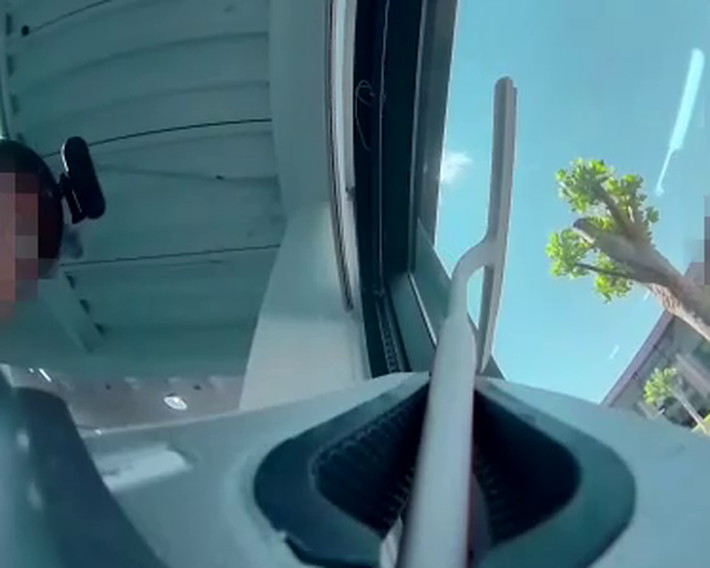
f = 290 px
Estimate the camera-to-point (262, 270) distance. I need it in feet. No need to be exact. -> 6 ft
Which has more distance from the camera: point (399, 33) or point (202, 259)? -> point (202, 259)
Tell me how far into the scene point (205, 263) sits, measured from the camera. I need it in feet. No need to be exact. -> 6 ft
